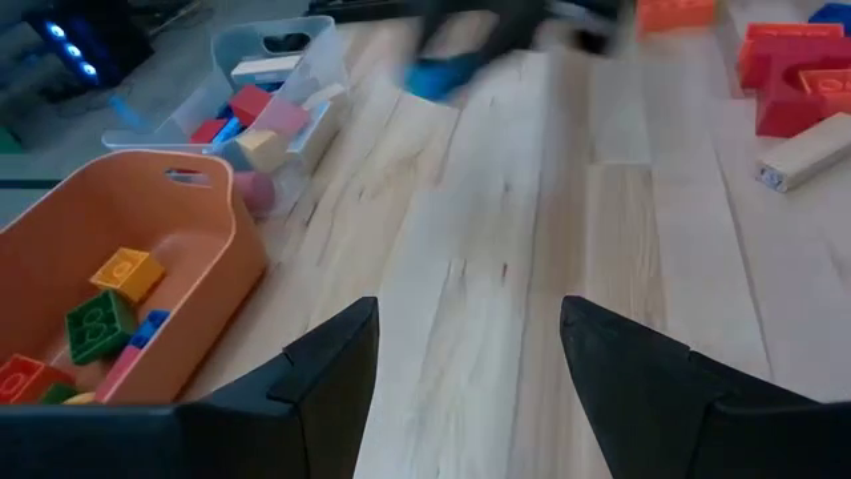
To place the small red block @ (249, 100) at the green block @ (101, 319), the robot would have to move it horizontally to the left in the image.
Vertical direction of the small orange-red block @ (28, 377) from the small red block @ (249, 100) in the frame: down
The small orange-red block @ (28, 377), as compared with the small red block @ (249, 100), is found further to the left in the image.
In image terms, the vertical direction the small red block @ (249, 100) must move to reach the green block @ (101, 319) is down.
